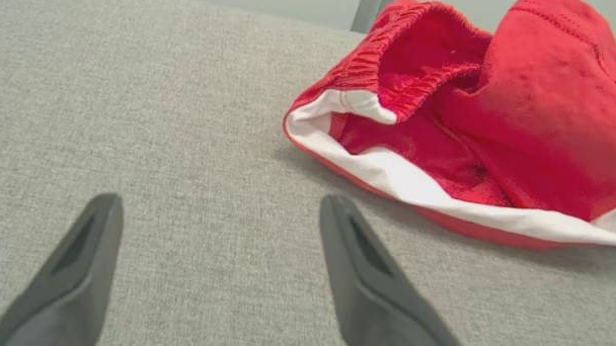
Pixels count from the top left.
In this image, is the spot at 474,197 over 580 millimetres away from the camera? No
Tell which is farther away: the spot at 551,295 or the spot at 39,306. The spot at 551,295
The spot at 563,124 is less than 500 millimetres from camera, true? Yes
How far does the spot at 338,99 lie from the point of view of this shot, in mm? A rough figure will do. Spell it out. Two hundred thirty-nine millimetres
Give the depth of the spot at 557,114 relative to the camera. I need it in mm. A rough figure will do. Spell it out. Two hundred forty millimetres
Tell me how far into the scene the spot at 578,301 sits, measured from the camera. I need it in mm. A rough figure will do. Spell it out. Two hundred forty-four millimetres
